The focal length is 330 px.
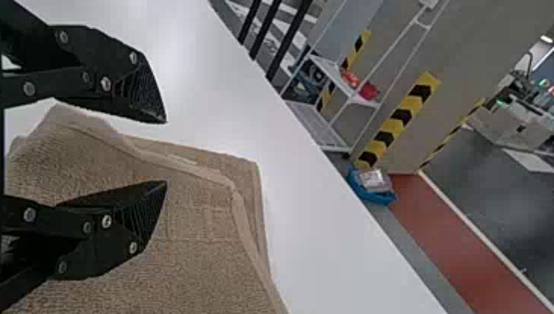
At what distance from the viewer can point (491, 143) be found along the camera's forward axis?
5.589 meters

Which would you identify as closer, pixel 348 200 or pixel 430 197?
pixel 348 200

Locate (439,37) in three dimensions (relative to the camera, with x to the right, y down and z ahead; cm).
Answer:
(98.3, -72.4, 195.6)

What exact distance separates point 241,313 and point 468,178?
390.5 centimetres

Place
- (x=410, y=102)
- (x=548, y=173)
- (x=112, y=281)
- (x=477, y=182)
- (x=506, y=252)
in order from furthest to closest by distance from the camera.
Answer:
(x=548, y=173) → (x=477, y=182) → (x=506, y=252) → (x=410, y=102) → (x=112, y=281)

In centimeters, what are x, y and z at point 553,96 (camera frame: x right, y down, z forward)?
(744.3, -163.5, 870.4)

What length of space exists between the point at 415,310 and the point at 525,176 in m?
5.842

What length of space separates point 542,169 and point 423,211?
516.5 centimetres

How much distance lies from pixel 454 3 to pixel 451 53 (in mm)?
284

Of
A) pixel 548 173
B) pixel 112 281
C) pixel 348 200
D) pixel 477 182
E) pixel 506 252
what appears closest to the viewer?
pixel 112 281

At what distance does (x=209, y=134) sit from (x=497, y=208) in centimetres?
364.9

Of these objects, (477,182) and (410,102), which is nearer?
(410,102)

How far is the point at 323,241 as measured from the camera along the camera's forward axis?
1.167ft

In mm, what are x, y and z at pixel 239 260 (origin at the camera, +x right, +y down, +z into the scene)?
(-30, 84, 270)

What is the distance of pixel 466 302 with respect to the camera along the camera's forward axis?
1.815m

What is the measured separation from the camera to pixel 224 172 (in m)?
0.342

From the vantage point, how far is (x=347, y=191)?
0.458 meters

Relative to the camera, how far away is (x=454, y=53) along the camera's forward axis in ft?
6.269

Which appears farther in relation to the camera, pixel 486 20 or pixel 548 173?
pixel 548 173

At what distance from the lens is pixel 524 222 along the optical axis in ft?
10.804

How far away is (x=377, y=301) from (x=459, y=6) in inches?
81.73

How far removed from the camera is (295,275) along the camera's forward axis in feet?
0.995

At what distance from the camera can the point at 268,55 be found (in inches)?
134.05
